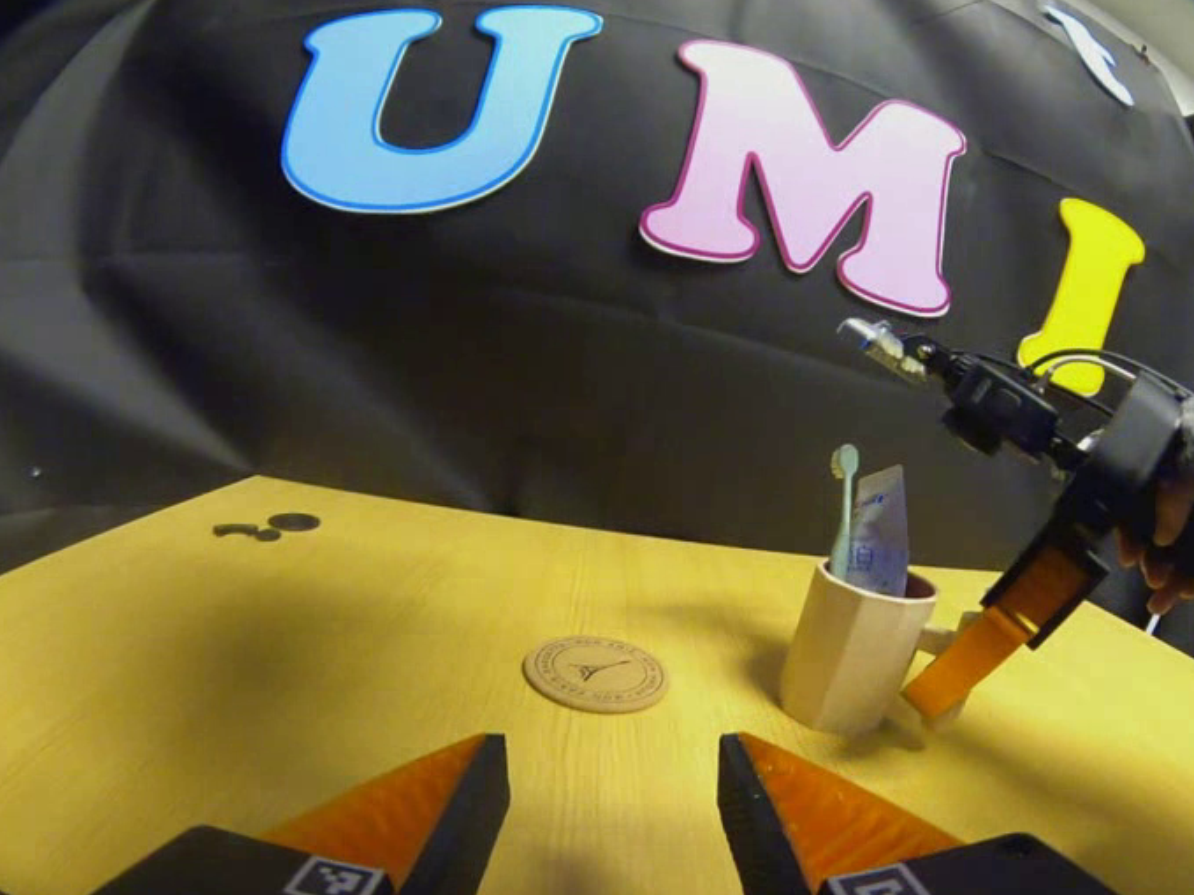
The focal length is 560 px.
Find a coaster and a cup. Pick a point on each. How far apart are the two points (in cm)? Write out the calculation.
Coaster: at (598, 674), depth ≈ 31.1 cm
Cup: at (844, 647), depth ≈ 27.2 cm
Gap in the image plane ≈ 13.4 cm
Depth gap = 31.1 - 27.2 = 3.9 cm
Distance = √(gap in the image plane² + depth gap²) = √(13.4² + 3.9²) = 14.0 cm
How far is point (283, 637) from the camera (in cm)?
28.1
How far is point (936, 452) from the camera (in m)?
0.591
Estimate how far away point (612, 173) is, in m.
0.452
